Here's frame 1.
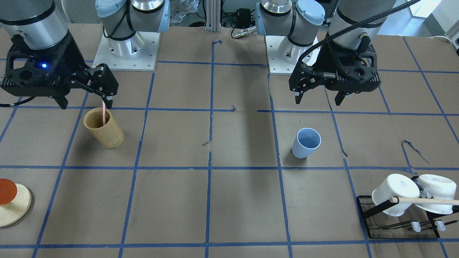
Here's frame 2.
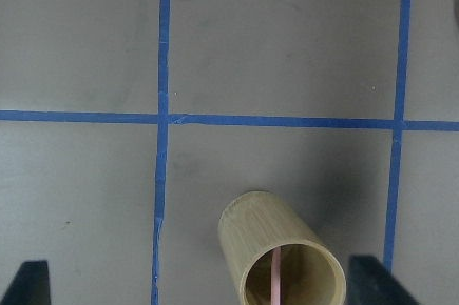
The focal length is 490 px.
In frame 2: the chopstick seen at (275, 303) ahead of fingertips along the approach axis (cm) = 22.3
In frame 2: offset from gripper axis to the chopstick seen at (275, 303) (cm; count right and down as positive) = 8.2, 13.9
